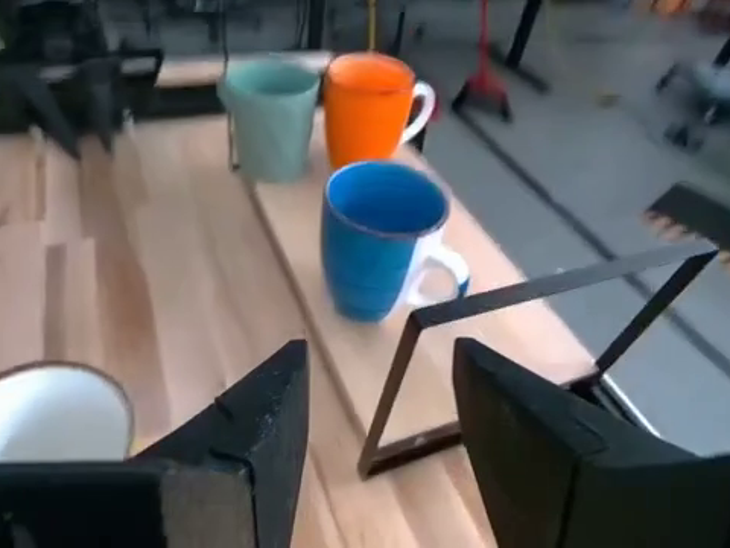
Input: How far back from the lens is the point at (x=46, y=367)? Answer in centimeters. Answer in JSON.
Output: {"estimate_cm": 24.6}
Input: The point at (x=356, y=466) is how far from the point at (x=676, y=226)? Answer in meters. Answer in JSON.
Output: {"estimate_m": 2.329}
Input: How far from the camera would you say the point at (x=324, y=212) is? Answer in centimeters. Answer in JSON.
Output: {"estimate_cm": 33.8}
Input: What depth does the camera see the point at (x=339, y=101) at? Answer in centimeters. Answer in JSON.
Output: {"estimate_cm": 47.0}
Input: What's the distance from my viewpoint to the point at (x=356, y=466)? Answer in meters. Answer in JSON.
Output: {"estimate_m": 0.352}
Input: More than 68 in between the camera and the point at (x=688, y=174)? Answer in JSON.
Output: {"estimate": true}
